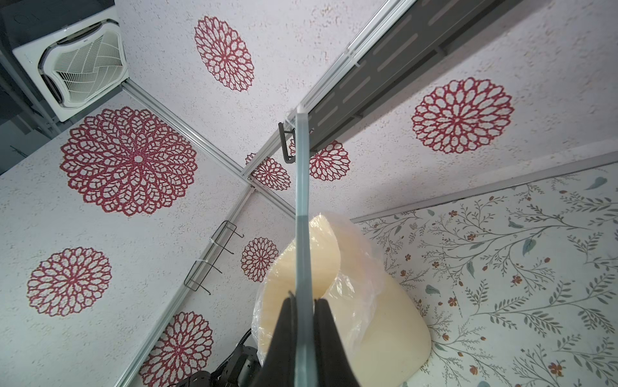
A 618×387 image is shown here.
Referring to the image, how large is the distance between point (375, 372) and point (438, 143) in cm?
45.8

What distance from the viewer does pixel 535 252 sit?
0.362m

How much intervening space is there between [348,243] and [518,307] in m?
0.280

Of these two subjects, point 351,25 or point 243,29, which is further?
point 243,29

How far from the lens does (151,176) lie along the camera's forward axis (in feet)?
2.571

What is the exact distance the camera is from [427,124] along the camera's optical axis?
48.3cm

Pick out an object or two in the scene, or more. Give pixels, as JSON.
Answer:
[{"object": "thin pale-blue plastic brush handle", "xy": [302, 201]}]

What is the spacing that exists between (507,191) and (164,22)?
0.897m

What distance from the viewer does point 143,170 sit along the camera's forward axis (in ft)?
2.543

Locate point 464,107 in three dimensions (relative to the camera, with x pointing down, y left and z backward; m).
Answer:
(-0.151, -0.313, -0.429)

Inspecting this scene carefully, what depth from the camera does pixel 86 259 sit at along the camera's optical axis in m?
0.642

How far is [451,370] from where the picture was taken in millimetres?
360

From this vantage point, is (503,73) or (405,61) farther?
(503,73)

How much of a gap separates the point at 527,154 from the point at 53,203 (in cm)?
121.7

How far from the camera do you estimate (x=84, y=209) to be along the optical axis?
66.5 centimetres

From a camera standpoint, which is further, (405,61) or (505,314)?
(505,314)

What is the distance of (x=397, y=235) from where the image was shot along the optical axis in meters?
0.621

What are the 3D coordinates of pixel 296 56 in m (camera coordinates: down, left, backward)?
(-0.274, 0.022, -0.480)
